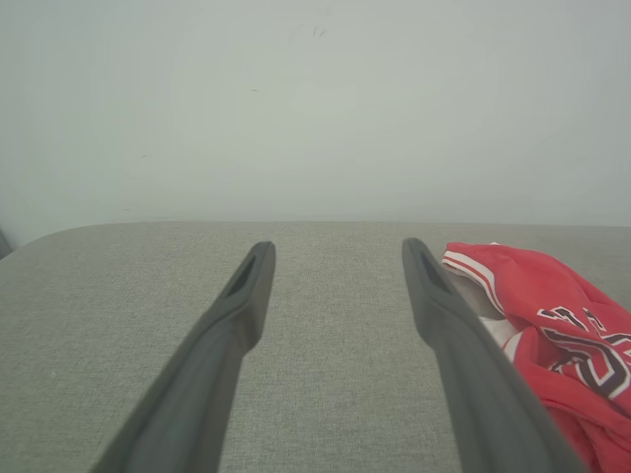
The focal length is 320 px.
1. The point at [362, 22] and the garment near [593, 341]: which is further from the camera?
the point at [362, 22]
2. What is the direct line distance between the point at [361, 62] and the garment near [593, 341] (cm)? No need to be exact.
50 centimetres
3. How far off is the point at [455, 328] from whoever took this picture (cm)? No need to be exact.
7 centimetres
4. Camera-wise, the point at [551, 329] or the point at [51, 209], which is closer?
the point at [551, 329]
5. How far away does the point at [621, 237] sit from the point where this was shot (cm)? No need to be exact.
43 centimetres
6. From the camera, how far is the point at [361, 62] (cm)? No need to be exact.
52 centimetres
